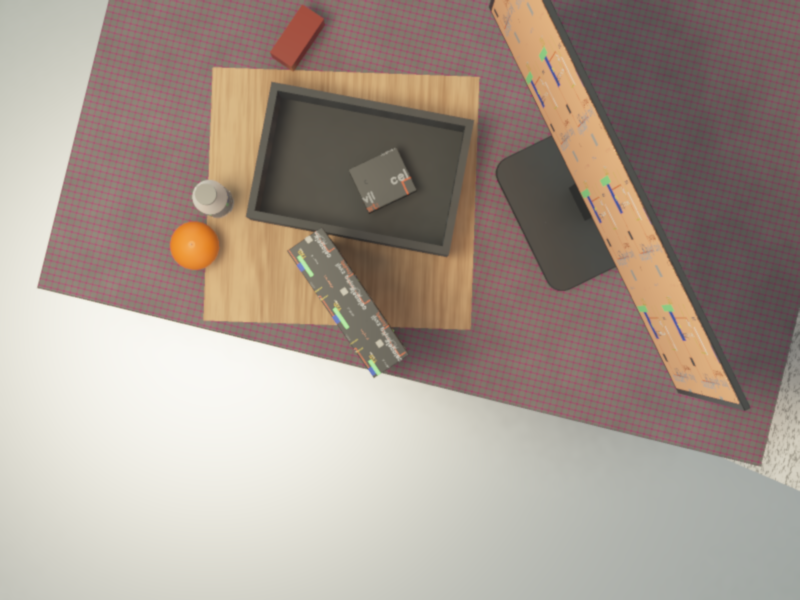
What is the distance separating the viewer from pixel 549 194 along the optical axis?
2.12 m

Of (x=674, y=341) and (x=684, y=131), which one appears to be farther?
(x=684, y=131)

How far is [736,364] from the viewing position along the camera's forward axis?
2.12m

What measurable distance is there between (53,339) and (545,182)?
43.59 inches

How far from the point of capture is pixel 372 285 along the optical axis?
2.12 metres

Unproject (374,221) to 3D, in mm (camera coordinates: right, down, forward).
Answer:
(-38, -118, 2120)

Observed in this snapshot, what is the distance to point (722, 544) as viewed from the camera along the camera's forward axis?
273.2 cm

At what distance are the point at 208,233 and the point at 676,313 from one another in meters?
0.72

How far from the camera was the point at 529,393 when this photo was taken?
6.963 feet

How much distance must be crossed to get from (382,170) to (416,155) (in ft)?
0.21

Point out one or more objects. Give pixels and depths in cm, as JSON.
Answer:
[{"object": "block", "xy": [297, 38], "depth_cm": 208.0}, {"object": "monitor", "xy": [602, 198], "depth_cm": 183.0}]

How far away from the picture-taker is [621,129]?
2128 millimetres

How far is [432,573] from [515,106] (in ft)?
3.35

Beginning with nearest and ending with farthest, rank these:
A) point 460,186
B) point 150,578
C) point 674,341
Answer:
point 674,341, point 460,186, point 150,578

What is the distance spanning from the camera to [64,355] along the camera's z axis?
8.952ft

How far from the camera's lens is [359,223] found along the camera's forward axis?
2.12 m

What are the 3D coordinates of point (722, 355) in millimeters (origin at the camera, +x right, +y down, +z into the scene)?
(367, 63, 1606)

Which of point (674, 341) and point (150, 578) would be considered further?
point (150, 578)
